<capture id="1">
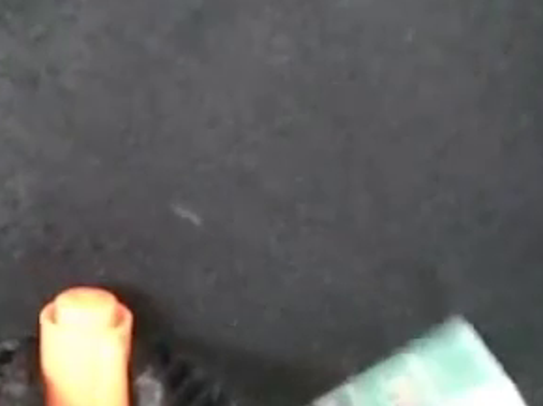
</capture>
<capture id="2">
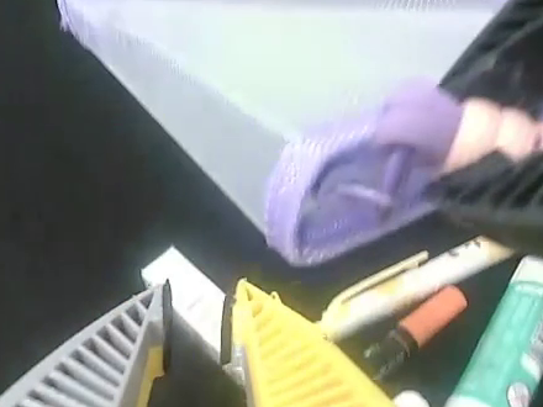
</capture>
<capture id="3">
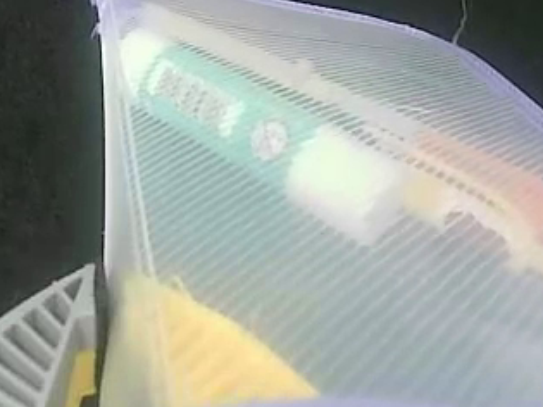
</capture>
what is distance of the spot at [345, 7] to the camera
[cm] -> 34.1 centimeters
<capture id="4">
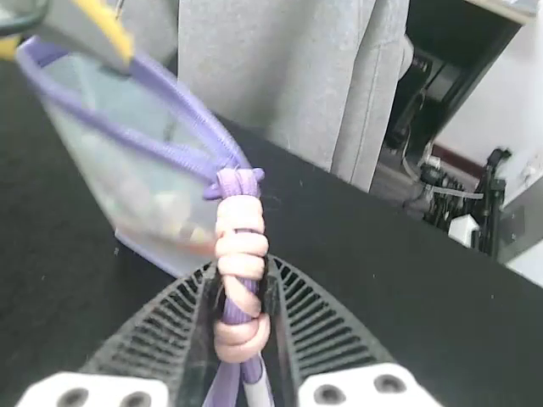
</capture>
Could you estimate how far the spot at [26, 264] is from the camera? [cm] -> 33.1 centimeters
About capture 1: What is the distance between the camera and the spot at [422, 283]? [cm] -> 14.2 centimeters
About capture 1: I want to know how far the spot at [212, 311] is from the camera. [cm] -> 13.8 centimeters
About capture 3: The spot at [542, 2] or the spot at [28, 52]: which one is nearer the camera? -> The spot at [28, 52]
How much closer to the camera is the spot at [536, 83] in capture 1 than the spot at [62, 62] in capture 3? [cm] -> 17.6 centimeters
